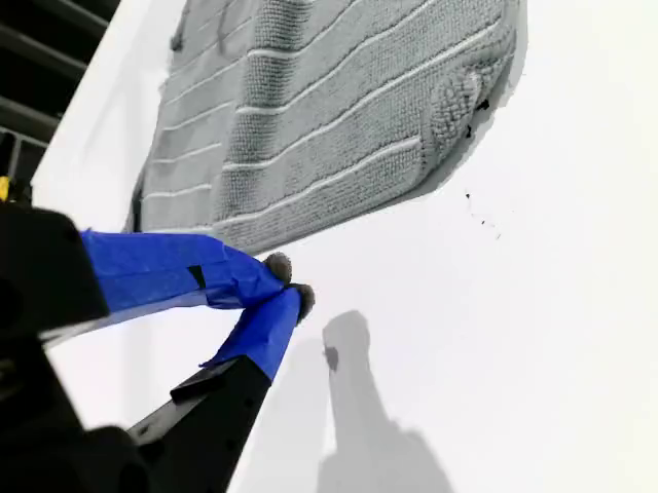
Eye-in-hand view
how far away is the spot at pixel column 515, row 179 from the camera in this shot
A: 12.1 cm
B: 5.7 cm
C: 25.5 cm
A
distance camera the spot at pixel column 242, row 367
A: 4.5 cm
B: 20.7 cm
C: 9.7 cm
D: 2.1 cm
C
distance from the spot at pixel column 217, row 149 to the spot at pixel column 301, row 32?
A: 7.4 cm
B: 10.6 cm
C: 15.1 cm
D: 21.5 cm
A
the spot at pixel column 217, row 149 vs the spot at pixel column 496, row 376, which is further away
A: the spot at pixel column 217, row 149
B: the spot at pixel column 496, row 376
A
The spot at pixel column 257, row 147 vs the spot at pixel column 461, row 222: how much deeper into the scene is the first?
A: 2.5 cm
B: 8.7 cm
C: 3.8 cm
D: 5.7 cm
B
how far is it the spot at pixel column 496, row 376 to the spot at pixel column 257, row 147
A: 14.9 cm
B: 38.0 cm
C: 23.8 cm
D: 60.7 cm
A
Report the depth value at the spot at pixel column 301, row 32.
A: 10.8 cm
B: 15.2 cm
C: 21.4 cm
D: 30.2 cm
C
